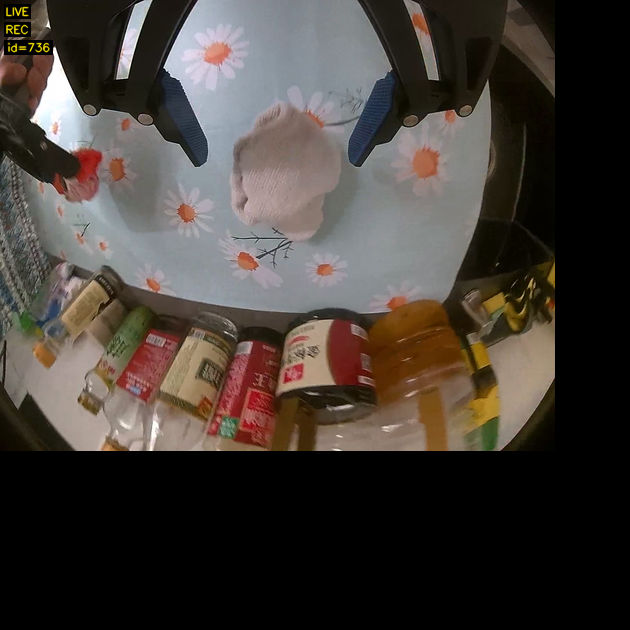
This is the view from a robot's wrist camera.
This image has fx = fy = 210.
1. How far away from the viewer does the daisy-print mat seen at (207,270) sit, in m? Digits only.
0.217
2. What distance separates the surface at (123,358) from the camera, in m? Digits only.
0.184
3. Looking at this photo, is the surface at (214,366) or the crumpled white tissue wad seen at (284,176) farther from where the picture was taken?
surface at (214,366)
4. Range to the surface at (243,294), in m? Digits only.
0.223
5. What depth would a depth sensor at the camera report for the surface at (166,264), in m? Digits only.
0.224
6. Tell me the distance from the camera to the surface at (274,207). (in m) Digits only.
0.126
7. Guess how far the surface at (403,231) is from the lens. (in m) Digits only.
0.170
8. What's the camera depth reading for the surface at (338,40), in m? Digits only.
0.117
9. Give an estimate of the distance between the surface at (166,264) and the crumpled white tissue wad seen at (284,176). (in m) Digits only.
0.188
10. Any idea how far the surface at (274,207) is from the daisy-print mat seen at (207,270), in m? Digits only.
0.131
